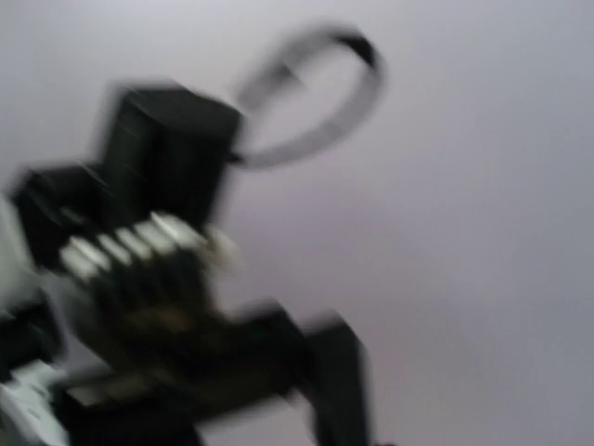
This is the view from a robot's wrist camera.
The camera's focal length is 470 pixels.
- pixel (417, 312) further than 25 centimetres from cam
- yes
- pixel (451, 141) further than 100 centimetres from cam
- no
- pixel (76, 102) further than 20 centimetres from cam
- yes
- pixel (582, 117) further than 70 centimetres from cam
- no
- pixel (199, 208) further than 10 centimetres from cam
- yes
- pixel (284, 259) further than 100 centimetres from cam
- no
